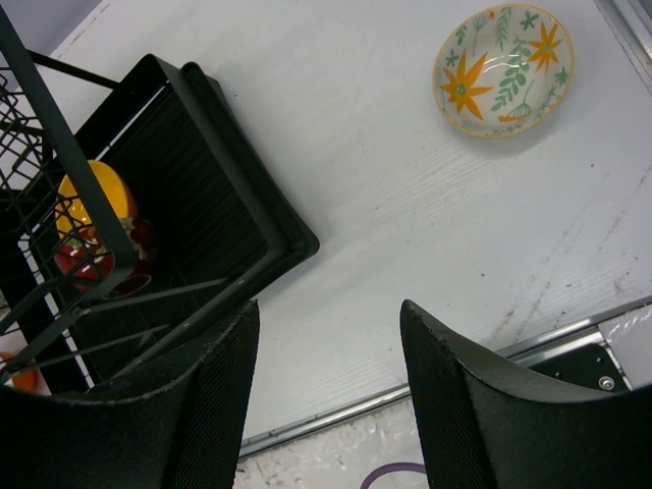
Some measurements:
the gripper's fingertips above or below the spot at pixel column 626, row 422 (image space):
above
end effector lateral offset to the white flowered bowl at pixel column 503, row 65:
right by 0.17 meters
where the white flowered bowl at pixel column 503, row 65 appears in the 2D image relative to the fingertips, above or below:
above
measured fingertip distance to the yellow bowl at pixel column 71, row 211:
0.42 meters
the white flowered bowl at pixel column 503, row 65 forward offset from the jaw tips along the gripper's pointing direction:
0.32 meters
